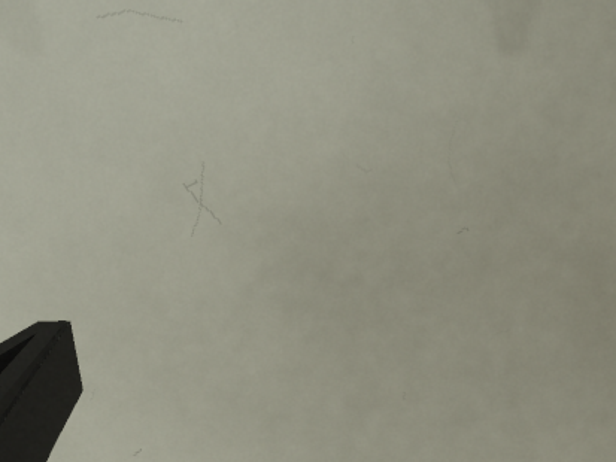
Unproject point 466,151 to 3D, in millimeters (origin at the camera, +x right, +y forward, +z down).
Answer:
(39, 148, -20)

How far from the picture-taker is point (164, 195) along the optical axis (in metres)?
0.153

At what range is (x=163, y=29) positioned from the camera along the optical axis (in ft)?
0.447

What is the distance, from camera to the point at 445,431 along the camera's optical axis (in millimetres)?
185

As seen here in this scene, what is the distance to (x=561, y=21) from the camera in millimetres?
135

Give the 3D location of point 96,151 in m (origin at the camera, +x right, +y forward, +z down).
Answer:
(-0.053, 0.148, -0.020)

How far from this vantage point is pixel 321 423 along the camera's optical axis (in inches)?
7.26

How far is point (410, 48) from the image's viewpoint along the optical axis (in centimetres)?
13.8

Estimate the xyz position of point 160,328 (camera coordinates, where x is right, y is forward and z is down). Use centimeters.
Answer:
(-4.2, 17.0, 2.7)

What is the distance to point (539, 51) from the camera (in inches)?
5.42

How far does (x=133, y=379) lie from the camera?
0.583 ft

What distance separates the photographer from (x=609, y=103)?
5.62 inches
